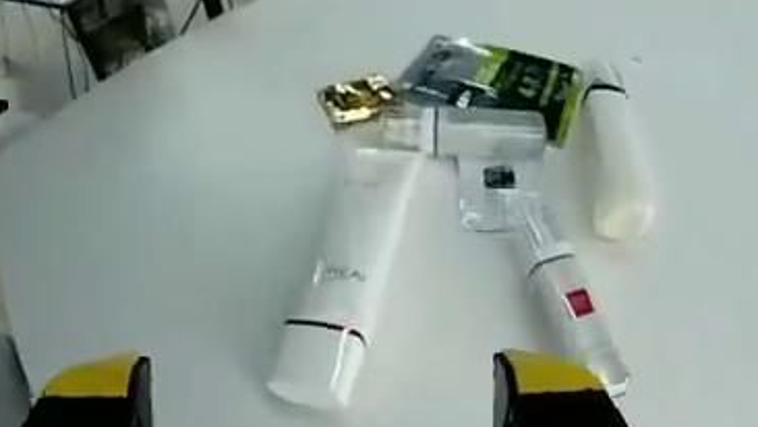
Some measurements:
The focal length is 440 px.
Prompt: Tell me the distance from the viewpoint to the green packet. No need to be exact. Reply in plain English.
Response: Measured from the camera, the green packet is 38 cm away.

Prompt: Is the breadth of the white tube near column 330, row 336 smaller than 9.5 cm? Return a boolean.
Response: true

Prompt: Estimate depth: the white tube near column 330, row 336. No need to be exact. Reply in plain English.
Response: In camera coordinates, the white tube near column 330, row 336 has a depth of 20 cm.

